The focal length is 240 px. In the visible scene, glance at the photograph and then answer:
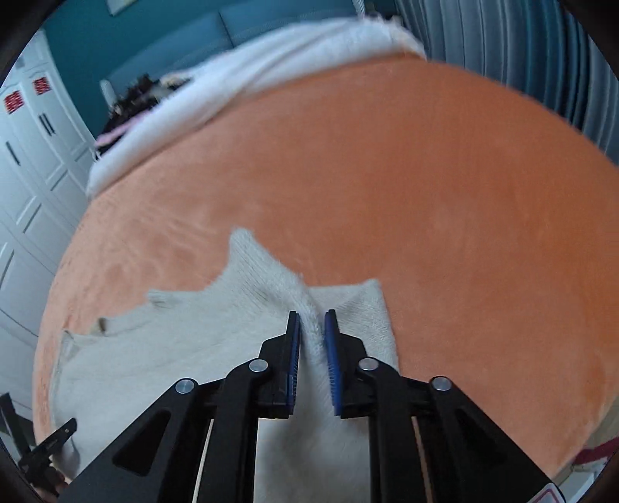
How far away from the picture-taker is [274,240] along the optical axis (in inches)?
10.45

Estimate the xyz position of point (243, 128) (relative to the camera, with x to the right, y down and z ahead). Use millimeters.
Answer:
(-173, -335, 534)

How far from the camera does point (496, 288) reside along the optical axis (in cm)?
16.9

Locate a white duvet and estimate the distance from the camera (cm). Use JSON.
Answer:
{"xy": [252, 85], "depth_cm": 69.1}

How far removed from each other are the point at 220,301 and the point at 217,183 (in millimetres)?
247

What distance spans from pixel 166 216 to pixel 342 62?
0.951 m

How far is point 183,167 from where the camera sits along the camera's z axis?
0.494 metres

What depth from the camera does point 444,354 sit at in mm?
155

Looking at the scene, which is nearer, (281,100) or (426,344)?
(426,344)

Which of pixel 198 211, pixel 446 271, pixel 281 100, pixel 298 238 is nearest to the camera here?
pixel 446 271

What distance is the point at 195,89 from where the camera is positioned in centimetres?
64.2

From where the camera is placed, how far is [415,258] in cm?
20.9

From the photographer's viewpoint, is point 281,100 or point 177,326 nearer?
point 177,326

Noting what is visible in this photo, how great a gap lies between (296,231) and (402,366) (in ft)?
0.575

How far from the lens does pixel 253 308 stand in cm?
20.7

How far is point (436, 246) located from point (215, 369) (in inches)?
9.24

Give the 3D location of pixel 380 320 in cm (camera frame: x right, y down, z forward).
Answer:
(5.2, 4.6, 17.0)

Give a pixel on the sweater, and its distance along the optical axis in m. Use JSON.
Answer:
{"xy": [186, 344], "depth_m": 0.203}

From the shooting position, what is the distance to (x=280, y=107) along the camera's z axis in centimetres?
56.9

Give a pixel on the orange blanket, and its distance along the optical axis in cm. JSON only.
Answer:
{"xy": [426, 201], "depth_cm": 24.6}
